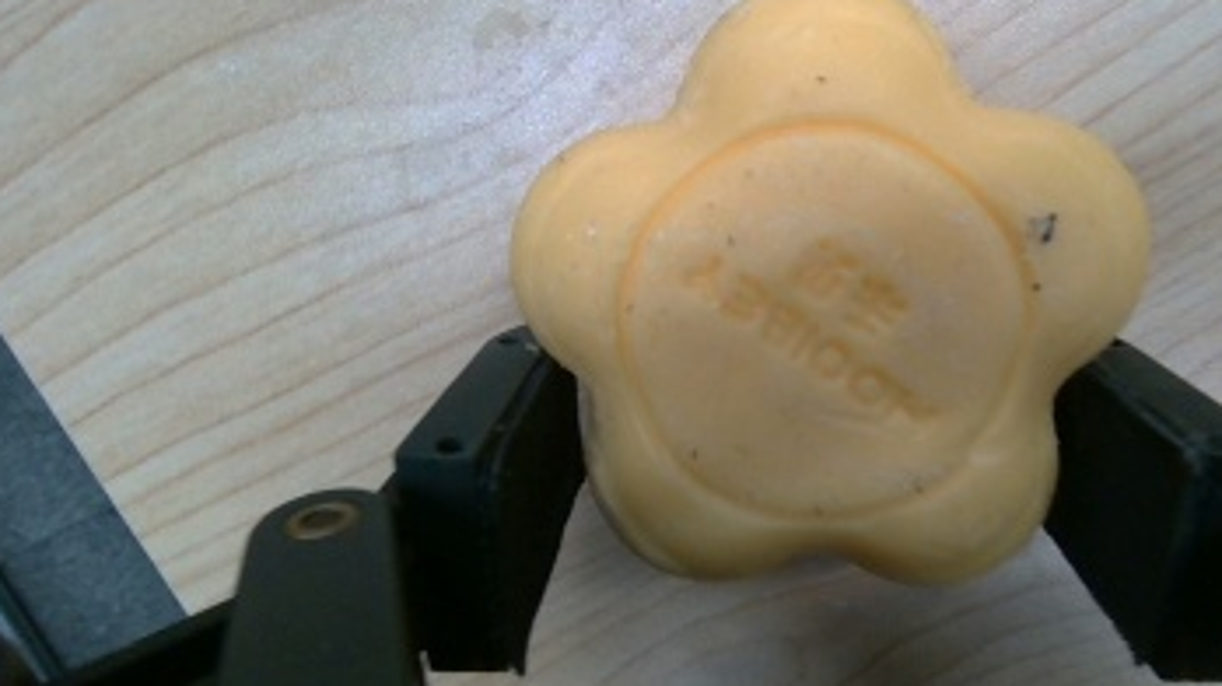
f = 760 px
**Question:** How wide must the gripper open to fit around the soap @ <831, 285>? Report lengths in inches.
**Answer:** The soap @ <831, 285>: about 2.2 inches.

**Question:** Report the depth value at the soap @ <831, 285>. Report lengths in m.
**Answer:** The depth is 0.066 meters.

